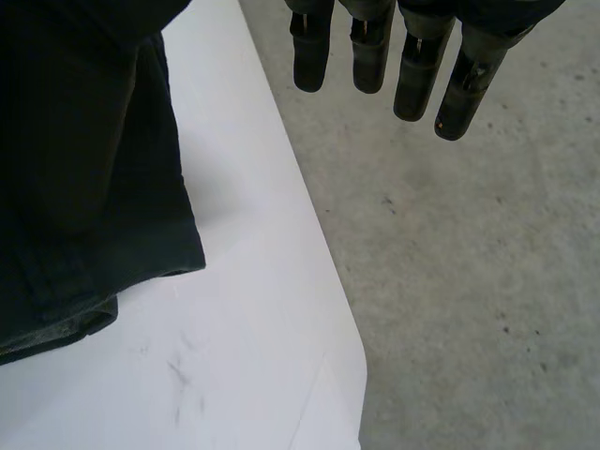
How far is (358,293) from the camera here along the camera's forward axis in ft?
1.898

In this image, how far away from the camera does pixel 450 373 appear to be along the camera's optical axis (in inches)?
22.30

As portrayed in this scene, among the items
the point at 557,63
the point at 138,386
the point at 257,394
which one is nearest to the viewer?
the point at 138,386

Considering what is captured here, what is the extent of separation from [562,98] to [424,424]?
518 mm

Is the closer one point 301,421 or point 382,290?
point 301,421

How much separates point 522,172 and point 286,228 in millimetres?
322

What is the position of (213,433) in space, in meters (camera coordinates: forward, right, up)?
(0.205, -0.047, -0.119)

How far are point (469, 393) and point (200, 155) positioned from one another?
0.542 m

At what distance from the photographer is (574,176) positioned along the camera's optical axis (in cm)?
46.6

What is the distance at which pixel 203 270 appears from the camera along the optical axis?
0.245 metres

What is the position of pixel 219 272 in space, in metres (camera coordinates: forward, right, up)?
(0.262, -0.054, -0.036)

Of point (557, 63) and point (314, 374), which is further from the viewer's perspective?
point (557, 63)

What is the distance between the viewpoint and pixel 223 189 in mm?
304

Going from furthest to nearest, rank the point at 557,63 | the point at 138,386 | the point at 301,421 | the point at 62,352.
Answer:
the point at 557,63 > the point at 301,421 > the point at 138,386 > the point at 62,352

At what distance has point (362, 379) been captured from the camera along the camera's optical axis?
0.525 metres

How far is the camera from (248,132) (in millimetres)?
400

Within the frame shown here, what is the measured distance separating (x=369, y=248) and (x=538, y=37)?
0.342 meters

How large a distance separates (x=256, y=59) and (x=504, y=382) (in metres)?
0.596

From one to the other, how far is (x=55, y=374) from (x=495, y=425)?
637 millimetres

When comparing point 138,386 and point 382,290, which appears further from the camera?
point 382,290

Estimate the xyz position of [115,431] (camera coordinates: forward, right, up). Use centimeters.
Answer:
(15.4, -7.6, -8.8)

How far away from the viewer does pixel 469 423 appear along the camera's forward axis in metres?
0.576

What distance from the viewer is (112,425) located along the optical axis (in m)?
0.154
